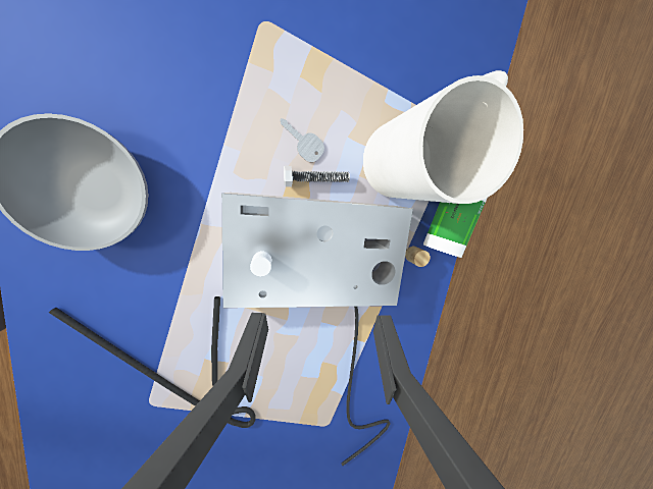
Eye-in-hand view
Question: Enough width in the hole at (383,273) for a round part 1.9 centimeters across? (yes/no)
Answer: yes

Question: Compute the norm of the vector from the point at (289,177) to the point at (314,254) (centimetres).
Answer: 8.4 centimeters

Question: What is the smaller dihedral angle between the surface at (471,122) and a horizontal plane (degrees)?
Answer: 90°

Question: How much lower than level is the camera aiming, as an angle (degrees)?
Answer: 73°

